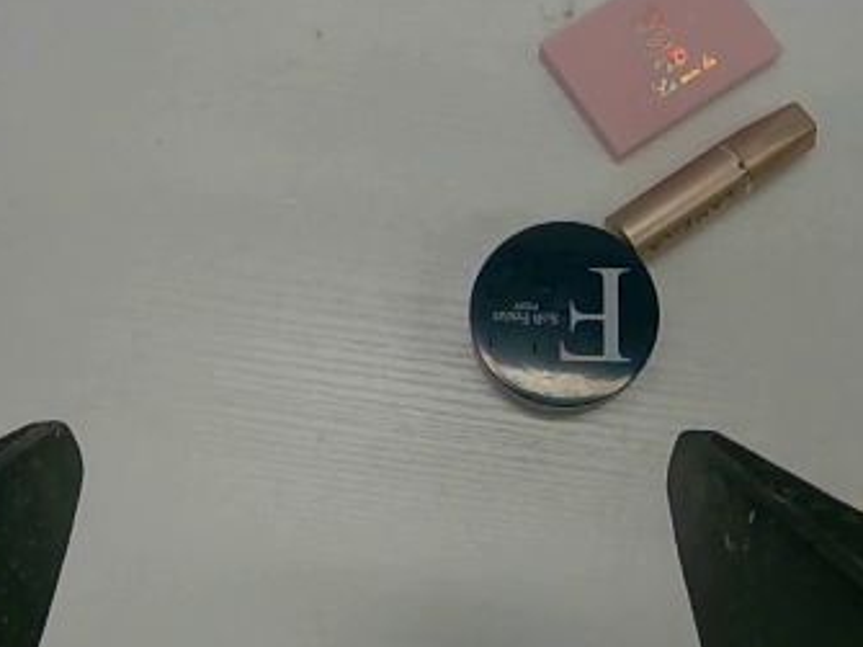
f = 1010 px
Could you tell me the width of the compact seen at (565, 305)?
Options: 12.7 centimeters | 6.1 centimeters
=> 6.1 centimeters
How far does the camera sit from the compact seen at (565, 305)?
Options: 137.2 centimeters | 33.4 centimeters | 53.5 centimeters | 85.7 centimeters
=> 33.4 centimeters
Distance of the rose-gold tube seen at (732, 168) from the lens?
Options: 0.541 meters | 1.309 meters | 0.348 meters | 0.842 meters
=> 0.348 meters
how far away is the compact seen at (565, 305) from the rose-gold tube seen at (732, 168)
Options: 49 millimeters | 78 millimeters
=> 78 millimeters
